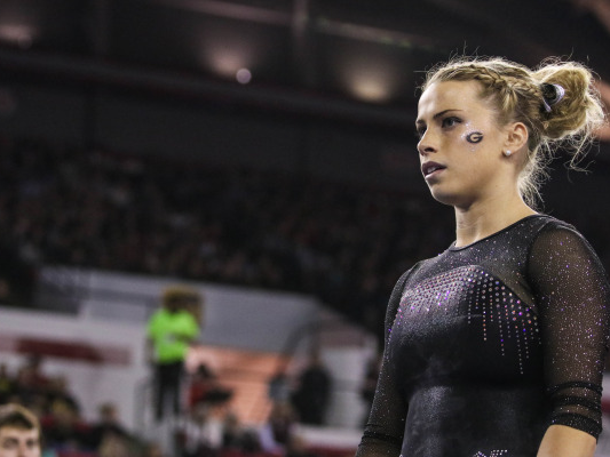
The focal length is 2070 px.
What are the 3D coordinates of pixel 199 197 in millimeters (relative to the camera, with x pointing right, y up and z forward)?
(-2091, 625, 41159)

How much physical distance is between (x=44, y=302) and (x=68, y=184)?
8706 millimetres

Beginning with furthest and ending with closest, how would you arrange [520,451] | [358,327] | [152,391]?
1. [358,327]
2. [152,391]
3. [520,451]

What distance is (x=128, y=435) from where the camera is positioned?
853 inches

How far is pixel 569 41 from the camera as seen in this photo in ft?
138

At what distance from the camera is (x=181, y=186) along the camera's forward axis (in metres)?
41.4

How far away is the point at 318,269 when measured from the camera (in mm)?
36468

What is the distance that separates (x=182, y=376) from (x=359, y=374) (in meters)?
9.45

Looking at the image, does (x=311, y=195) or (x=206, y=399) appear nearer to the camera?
(x=206, y=399)

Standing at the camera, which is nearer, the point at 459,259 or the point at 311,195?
the point at 459,259

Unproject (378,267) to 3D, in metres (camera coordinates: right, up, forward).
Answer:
(1.35, -0.73, 38.31)

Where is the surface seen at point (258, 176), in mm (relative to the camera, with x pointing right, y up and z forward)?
(-1016, 1127, 44876)

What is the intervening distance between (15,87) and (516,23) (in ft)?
36.9

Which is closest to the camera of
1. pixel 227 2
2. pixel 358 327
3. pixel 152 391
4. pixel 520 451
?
pixel 520 451

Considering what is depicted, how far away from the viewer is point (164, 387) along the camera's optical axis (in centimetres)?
2178

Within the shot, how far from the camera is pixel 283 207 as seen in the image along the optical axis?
4228cm

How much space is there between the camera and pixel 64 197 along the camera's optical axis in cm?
3616

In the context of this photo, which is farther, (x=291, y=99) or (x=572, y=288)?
(x=291, y=99)

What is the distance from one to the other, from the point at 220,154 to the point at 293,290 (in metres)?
12.8

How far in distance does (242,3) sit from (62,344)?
652 inches

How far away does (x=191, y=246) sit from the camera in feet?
116

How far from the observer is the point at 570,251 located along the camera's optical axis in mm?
3857

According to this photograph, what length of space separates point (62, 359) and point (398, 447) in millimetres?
23015
